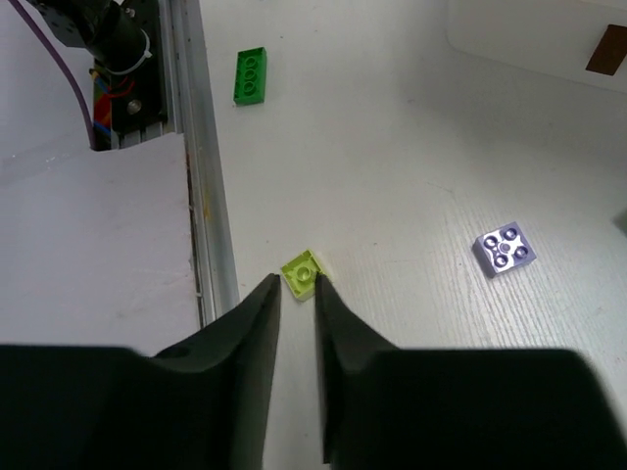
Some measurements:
Prompt: To crop the yellow-green lego at pixel <299, 273> out of this picture while leaving the purple brick at pixel <502, 250> in, which edge, right or left, should the crop come from?
Response: left

Prompt: If the purple brick at pixel <502, 250> is pushed straight away from the yellow-green lego at pixel <299, 273>, which way does the purple brick at pixel <502, 250> slide in the image, left or right?
Response: right

